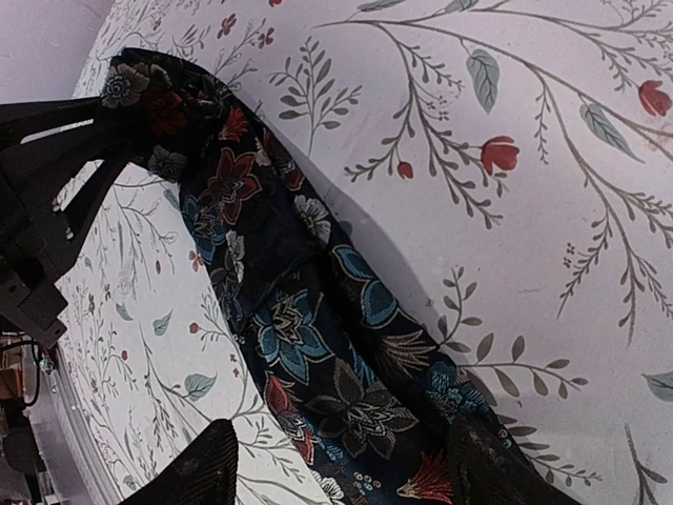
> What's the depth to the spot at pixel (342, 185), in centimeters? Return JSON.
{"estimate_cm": 12.5}
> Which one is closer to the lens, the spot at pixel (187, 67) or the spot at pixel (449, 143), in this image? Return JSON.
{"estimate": "spot at pixel (449, 143)"}
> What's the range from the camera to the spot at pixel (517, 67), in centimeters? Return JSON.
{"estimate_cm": 9.2}
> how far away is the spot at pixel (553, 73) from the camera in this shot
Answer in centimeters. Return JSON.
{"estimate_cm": 8.5}
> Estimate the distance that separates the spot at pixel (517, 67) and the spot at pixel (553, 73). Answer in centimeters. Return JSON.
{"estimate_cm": 1.2}
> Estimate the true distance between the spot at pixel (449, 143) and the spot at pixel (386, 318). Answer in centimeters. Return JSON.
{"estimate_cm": 5.6}
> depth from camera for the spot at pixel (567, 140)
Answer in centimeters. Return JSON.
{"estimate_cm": 8.4}
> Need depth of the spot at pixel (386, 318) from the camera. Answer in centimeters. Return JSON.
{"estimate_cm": 10.2}
